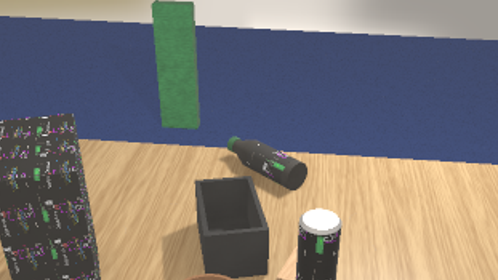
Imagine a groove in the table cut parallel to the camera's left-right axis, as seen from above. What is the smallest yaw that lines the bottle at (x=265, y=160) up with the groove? 47 deg
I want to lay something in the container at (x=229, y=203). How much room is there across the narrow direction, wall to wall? 7.4 cm
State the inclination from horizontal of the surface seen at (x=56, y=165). 1 deg
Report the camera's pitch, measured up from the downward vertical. 63 deg
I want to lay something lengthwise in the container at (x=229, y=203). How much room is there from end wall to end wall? 13.3 cm
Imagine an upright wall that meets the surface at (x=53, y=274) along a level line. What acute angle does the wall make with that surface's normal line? 90 deg
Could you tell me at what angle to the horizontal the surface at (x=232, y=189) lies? 90 deg
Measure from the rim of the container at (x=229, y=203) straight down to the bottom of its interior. 7.2 cm
